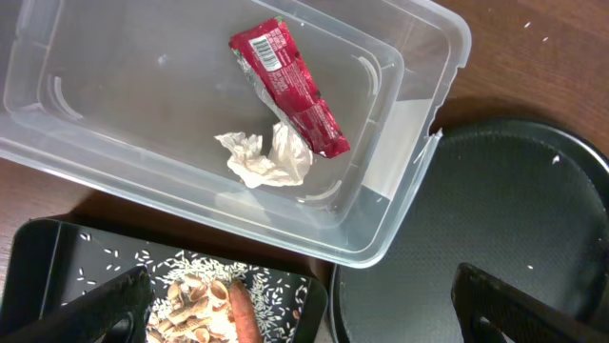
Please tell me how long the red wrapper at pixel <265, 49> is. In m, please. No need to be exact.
Approximately 0.13 m
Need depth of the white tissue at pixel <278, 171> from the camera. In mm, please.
Approximately 273 mm
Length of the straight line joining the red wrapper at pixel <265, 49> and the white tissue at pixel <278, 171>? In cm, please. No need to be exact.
Approximately 11 cm
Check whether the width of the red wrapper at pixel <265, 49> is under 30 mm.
No
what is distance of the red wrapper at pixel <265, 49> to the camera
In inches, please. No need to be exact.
Approximately 11 in
